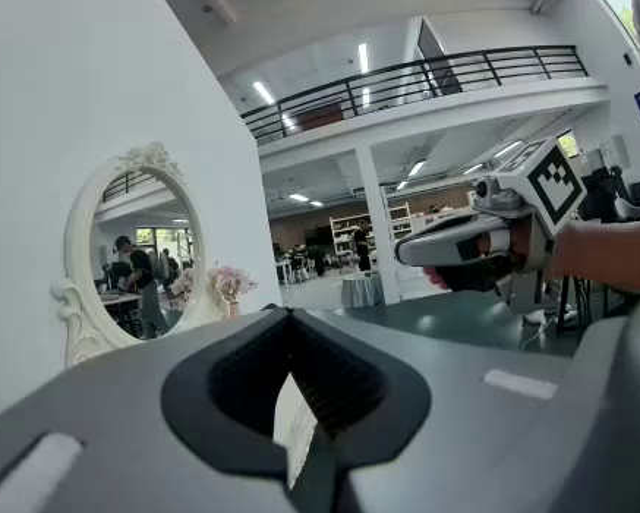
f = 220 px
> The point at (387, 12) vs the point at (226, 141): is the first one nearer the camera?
No
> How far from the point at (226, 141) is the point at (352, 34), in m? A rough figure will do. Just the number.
4.3
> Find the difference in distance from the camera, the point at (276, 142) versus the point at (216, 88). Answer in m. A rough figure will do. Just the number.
2.2
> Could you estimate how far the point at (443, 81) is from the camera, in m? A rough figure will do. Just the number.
3.0
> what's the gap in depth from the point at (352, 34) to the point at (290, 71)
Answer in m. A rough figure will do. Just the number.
0.6
